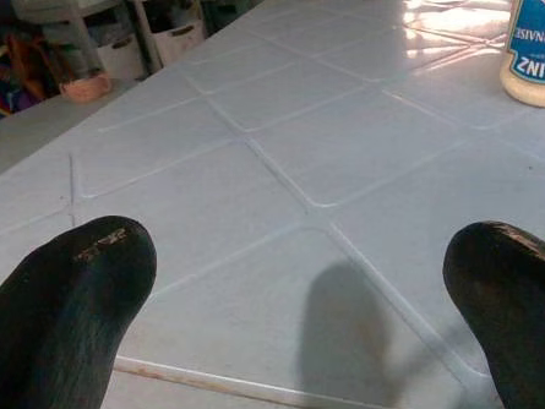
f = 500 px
Question: Is the distance from the camera to point 380,326 greater than the distance to point 185,151? Write 1 for yes and 0 for no.
Answer: 0

Question: Report the depth value at point 364,98. Use centimetres.
Answer: ~35.7 cm

Question: Which object has the greater depth, point 212,136 or point 464,116?
Answer: point 212,136

Question: depth from camera for point 205,172
Use centimetres.
Answer: ~30.0 cm

